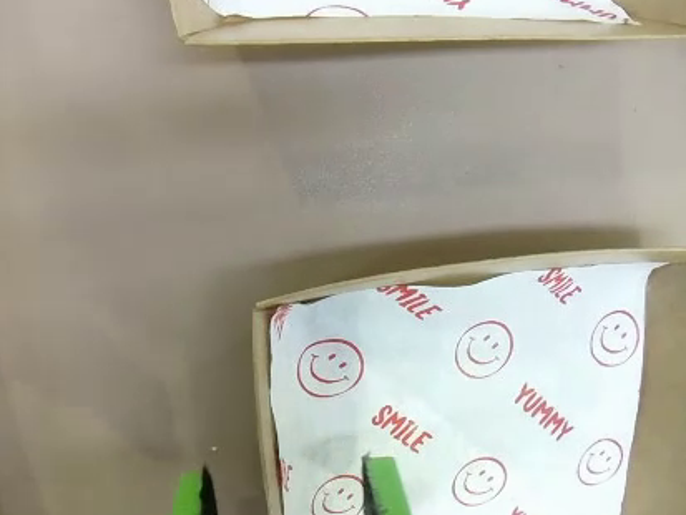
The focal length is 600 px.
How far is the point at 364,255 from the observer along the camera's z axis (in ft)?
0.527

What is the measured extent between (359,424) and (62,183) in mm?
105

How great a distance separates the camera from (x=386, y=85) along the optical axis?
153 millimetres

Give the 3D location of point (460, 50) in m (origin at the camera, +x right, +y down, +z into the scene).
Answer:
(0.032, -0.056, 0.154)

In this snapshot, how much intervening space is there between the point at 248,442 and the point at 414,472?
5.1 centimetres

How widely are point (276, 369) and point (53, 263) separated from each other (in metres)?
0.067

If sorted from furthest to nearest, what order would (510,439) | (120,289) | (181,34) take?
(510,439) > (120,289) > (181,34)

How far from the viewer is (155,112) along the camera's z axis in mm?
146

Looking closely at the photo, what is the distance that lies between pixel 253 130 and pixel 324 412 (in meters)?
0.078

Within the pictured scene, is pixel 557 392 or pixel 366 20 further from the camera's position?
pixel 557 392

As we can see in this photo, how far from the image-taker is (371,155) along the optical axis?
15.6 centimetres

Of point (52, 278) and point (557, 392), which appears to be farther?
point (557, 392)

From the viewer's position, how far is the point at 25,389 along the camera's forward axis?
6.03 inches

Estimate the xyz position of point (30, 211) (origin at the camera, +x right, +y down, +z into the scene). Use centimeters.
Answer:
(-8.2, -1.3, 14.5)

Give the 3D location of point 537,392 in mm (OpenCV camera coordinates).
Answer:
(61, 41, 177)

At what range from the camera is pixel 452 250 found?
0.164 meters

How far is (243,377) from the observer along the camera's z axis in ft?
0.531

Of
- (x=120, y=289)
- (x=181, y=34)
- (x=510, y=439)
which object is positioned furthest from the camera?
(x=510, y=439)

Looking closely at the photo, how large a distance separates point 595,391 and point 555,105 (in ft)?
0.293

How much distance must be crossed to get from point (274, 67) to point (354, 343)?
0.075 m

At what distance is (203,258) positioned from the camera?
154 millimetres

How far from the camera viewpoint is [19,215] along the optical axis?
0.145 meters

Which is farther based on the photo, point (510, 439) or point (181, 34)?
point (510, 439)
